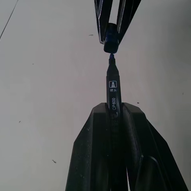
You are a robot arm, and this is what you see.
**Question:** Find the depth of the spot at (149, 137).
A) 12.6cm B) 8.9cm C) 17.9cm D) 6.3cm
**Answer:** D

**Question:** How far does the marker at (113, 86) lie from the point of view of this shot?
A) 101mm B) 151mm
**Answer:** A

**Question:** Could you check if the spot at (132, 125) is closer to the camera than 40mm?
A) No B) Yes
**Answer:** A

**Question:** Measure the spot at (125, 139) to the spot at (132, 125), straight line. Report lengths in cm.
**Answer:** 1.1cm

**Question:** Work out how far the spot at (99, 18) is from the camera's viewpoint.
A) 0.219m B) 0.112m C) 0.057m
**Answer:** B

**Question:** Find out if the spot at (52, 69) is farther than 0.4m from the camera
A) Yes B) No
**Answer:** B

